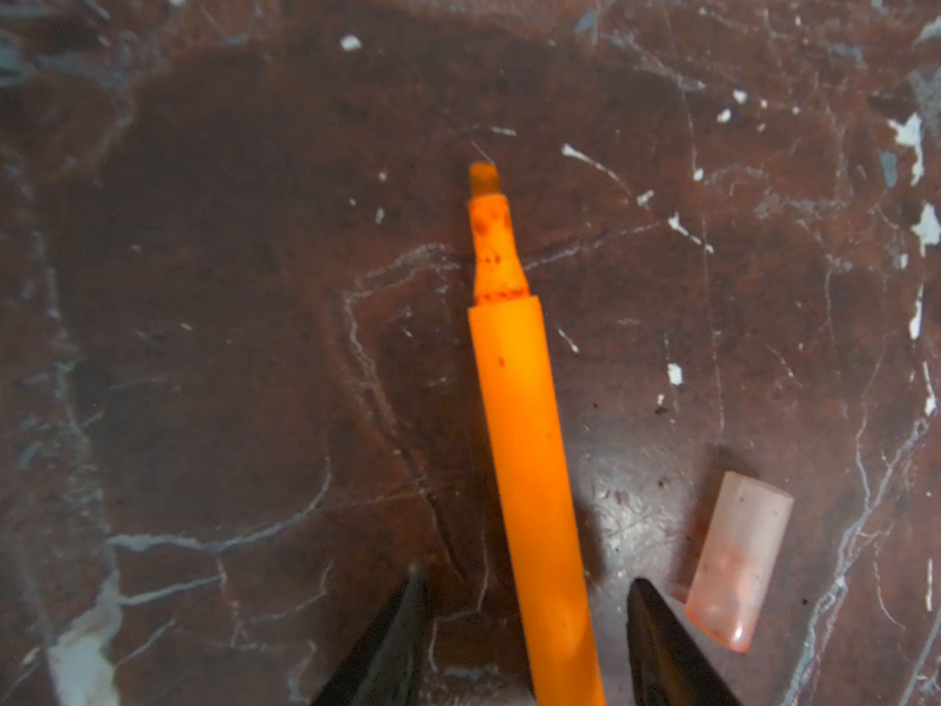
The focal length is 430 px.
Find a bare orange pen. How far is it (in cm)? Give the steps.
Pixel: (505, 313)
Opposite edges: (494, 460), (562, 448)
Span in pixels = √((562 − 494)² + (460 − 448)²) = 69 px
Actual span ≈ 1.4 cm
Depth = focal length × actual span ÷ span in pixels = 430 × 1.4 ÷ 69 = 8.7 cm
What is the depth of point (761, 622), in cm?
11.7
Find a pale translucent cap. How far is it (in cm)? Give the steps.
Pixel: (753, 506)
Opposite edges: (713, 638), (761, 482)
Span in pixels = √((761 − 713)² + (638 − 482)²) = 163 px
Actual span ≈ 3.6 cm
Depth = focal length × actual span ÷ span in pixels = 430 × 3.6 ÷ 163 = 9.5 cm
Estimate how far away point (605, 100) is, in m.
0.10
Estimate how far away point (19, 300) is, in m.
0.08
